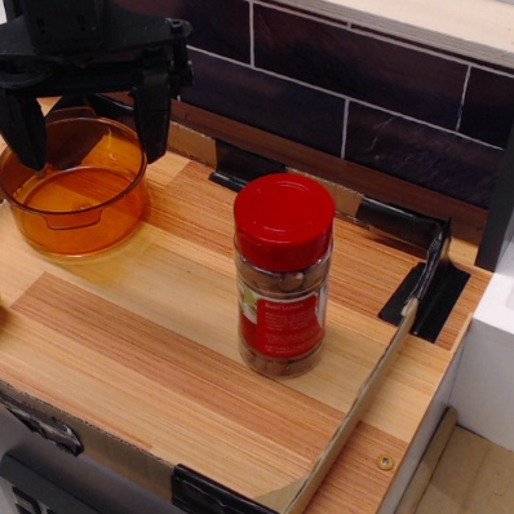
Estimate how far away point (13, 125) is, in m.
0.351
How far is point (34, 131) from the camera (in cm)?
36.9
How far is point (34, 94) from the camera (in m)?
0.351
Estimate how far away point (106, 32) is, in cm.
33.6
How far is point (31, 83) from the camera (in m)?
0.346
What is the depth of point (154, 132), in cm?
36.1
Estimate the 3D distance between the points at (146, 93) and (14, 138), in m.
0.066
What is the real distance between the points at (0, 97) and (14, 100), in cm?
0.6
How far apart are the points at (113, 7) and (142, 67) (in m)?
0.030
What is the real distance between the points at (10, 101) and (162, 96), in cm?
6.5
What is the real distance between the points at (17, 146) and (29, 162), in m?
0.011
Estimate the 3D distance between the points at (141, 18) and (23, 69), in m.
0.058
